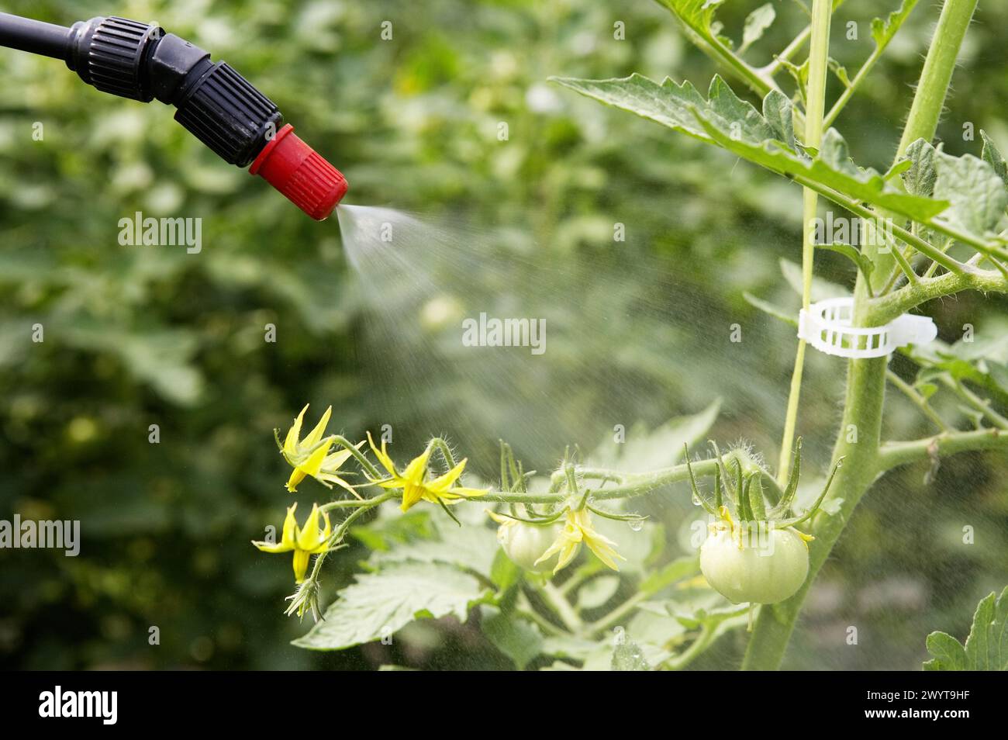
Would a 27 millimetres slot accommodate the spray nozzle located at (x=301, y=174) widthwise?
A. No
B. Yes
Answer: B
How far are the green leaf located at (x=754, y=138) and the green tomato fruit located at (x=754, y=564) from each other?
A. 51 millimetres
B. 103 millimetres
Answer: B
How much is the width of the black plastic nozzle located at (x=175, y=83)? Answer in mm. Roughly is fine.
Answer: 17 millimetres
